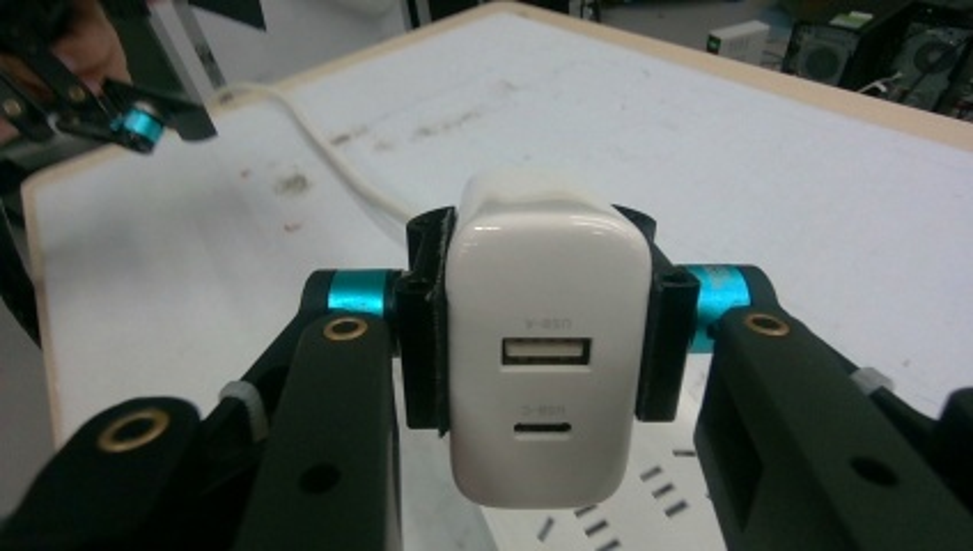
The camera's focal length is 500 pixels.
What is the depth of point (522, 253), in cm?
8.1
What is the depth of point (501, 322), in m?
0.084
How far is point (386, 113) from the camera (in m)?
0.440
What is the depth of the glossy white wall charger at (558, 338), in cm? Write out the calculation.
Physical span ≈ 3.3 cm
Edges: (448, 338), (641, 338)
Span in the image = 641 - 448 = 193 px
Depth = focal length * physical span / span in the image = 500 * 3.3 / 193 = 8.5 cm
